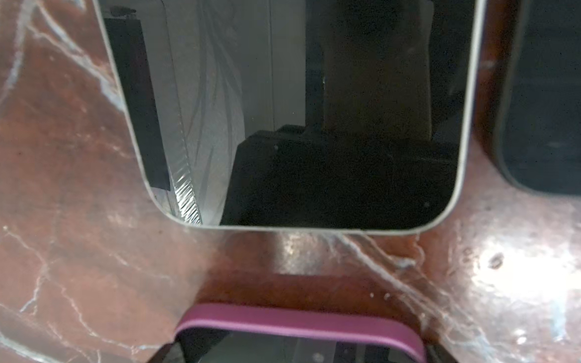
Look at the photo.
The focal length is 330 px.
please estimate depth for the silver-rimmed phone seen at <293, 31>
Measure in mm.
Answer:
Around 62mm
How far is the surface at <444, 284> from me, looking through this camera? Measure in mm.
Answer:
Around 85mm
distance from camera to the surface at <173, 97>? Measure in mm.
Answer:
Around 72mm
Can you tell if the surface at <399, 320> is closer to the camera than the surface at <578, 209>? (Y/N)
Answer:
N
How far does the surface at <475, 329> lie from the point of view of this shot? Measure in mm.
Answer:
Around 88mm
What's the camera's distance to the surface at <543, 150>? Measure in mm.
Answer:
Around 62mm
